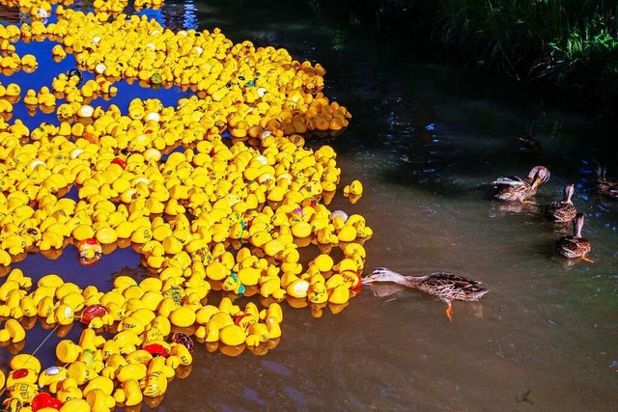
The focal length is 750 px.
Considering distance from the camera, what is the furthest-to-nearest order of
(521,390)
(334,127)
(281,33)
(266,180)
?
(281,33) → (334,127) → (266,180) → (521,390)

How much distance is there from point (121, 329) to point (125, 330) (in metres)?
0.11

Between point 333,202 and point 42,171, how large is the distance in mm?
2650

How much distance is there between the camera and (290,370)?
475cm

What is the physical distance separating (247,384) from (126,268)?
5.53ft

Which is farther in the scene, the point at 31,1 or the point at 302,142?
the point at 31,1

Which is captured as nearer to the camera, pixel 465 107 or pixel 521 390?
pixel 521 390

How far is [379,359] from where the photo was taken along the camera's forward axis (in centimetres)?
487

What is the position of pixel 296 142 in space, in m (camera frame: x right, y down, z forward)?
(-0.13, -0.67, 7.94)

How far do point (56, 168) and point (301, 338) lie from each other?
317 centimetres

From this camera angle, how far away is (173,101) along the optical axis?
9281 mm

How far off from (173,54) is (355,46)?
9.56 ft

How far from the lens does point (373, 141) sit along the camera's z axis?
827cm

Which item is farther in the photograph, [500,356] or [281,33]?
[281,33]

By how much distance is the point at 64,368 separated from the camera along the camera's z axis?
441 cm

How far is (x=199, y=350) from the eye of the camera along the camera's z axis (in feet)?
16.1

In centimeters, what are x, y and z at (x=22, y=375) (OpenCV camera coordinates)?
(-165, 98, 432)

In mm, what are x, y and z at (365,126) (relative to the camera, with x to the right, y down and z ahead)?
(649, -910, 8625)

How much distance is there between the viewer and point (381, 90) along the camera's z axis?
386 inches

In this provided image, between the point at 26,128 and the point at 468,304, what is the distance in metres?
5.04

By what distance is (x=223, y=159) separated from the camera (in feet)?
23.7

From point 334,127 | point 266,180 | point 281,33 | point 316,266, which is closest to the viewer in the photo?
point 316,266

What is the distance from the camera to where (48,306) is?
5.06m
